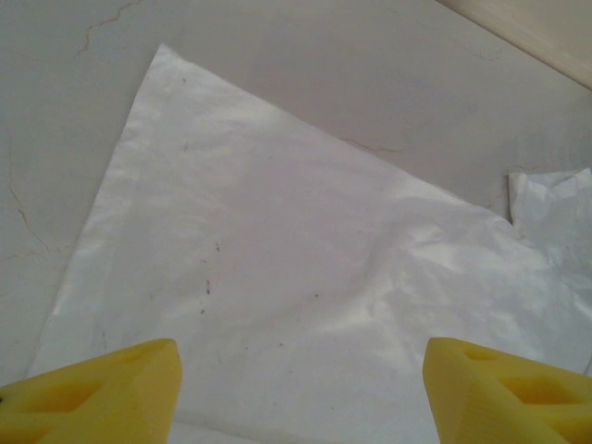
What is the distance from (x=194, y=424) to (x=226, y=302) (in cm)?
7.4

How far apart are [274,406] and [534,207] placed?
37.7 cm

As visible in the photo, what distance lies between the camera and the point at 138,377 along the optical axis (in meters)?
0.072

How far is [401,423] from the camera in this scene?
0.266 m

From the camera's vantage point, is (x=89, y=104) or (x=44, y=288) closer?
(x=44, y=288)

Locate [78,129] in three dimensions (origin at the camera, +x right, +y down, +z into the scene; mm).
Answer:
(-149, -63, 246)

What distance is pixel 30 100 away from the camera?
24.0cm

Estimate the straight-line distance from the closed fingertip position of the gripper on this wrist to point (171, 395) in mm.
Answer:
34

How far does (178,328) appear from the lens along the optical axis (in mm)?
229

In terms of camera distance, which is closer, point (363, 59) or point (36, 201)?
point (36, 201)

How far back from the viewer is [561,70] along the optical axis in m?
0.577

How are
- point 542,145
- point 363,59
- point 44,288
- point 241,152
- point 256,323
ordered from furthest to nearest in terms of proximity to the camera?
point 542,145
point 363,59
point 241,152
point 256,323
point 44,288

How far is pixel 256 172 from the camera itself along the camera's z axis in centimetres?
29.0

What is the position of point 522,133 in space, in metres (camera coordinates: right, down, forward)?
(0.294, -0.115, 0.470)

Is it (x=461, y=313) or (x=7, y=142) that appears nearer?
(x=7, y=142)

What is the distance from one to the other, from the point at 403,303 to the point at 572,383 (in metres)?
0.243

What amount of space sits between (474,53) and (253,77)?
0.342 m

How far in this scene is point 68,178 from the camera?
0.233 meters

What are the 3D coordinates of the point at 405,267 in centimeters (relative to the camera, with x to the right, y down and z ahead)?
(9.5, 4.0, 31.8)

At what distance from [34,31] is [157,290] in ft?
0.676

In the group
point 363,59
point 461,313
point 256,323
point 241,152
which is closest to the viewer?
point 256,323

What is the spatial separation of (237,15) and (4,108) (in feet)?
0.690

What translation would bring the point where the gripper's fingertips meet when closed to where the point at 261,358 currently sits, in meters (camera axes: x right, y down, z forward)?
(-0.025, 0.057, 0.149)

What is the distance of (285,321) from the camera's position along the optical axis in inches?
10.13

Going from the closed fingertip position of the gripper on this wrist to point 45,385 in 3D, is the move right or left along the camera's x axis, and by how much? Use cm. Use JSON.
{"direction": "left", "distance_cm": 4.9}

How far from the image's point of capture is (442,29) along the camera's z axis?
0.478 meters

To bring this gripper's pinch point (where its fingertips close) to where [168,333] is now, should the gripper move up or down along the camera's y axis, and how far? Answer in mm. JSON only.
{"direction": "down", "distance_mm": 35}
